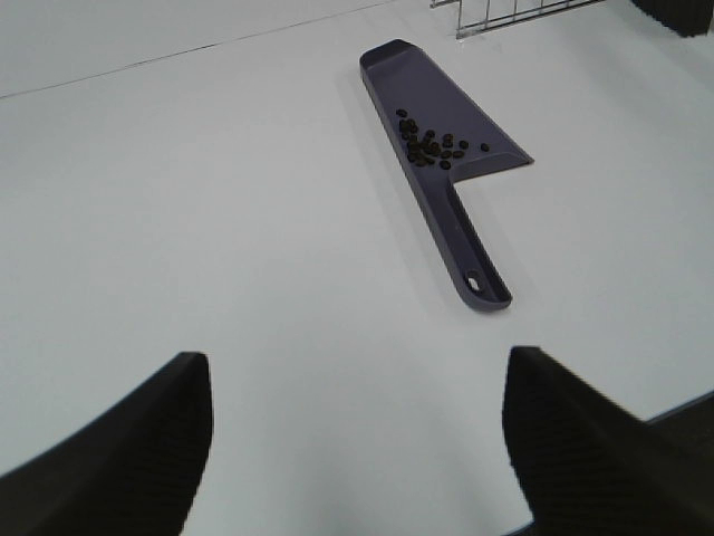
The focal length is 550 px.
range to pixel (138, 417)	0.089 m
pixel (309, 393) depth (from camera)	0.374 m
lens-to-pixel (124, 91) distance	0.594 m
pixel (336, 418) depth estimate	0.361 m
pixel (555, 123) z distance from camera	0.517 m
pixel (268, 364) depth (from camera)	0.389 m
